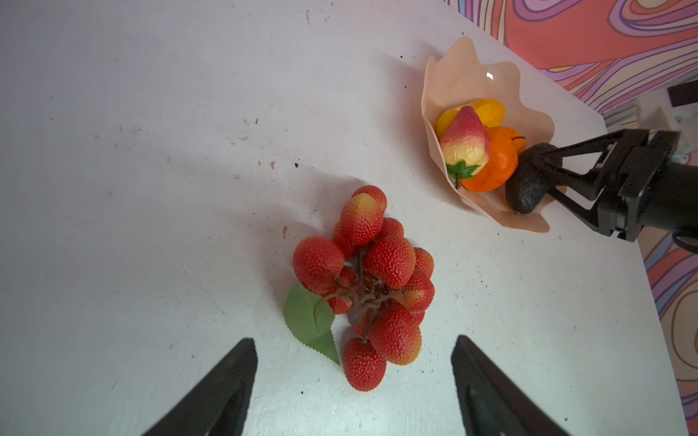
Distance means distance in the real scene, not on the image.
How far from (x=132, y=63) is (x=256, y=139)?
0.114 meters

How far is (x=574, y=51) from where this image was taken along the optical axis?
0.560 meters

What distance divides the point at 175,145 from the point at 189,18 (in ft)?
0.432

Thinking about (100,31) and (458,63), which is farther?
(458,63)

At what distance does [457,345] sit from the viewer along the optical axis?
92 mm

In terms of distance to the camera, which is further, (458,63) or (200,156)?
(458,63)

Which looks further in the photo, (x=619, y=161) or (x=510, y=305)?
(x=510, y=305)

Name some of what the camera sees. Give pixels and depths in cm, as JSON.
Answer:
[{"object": "white table", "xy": [132, 189], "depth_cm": 19.0}]

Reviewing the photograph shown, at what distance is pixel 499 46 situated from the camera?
51.4 centimetres

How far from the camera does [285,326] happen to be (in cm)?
21.0

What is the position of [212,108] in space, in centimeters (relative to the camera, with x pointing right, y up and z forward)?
(-13.1, 9.4, 23.1)

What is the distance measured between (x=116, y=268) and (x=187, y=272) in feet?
0.142

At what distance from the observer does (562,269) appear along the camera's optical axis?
0.408m

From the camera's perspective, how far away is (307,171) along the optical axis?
0.841 feet

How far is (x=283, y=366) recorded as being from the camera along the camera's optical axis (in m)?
0.202

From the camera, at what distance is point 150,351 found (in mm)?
171

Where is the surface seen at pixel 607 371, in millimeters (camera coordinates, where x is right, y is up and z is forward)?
(411, -234, 389)

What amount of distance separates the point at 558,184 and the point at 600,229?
71 mm
